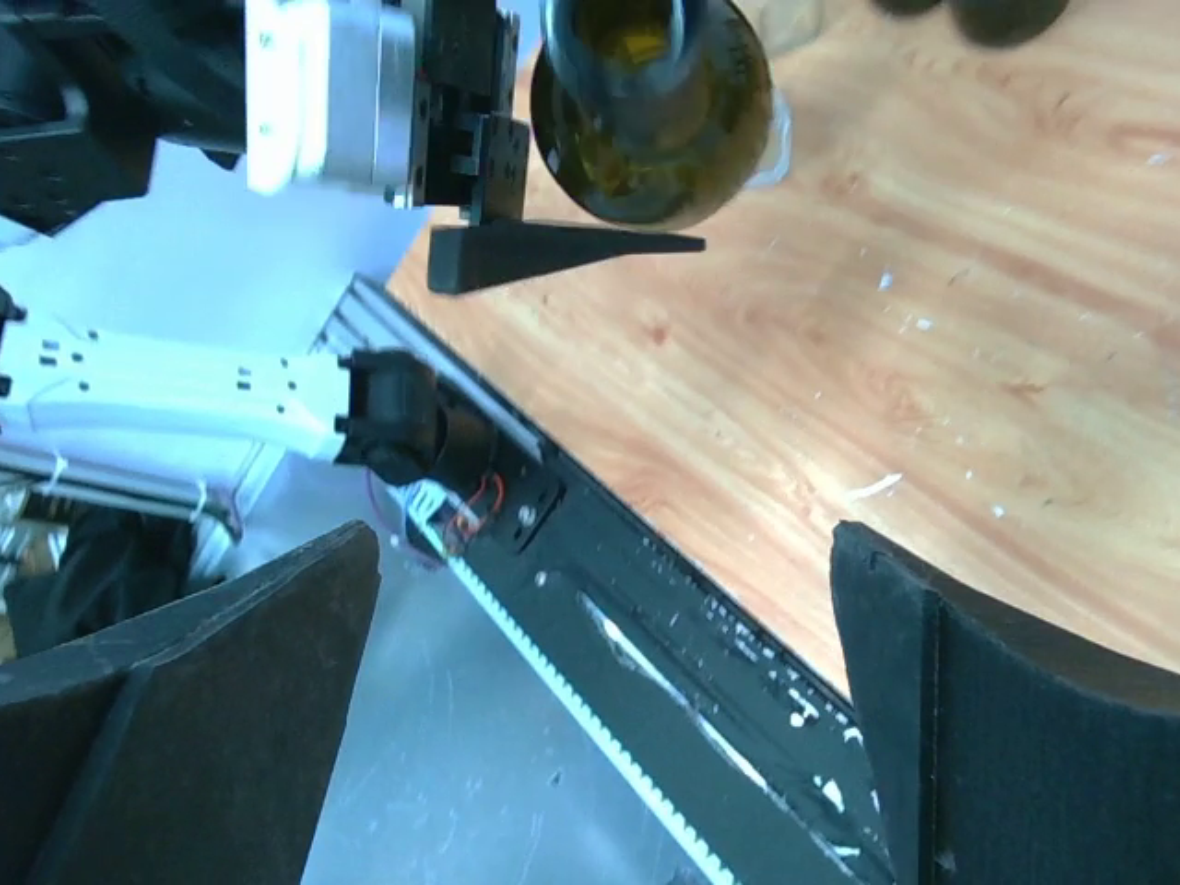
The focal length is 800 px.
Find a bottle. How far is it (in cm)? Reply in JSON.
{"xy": [649, 96], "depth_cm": 21.6}
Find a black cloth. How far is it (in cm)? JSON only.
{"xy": [122, 570], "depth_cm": 81.7}
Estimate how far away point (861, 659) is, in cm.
12.8
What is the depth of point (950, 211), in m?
0.503
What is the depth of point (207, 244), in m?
0.749
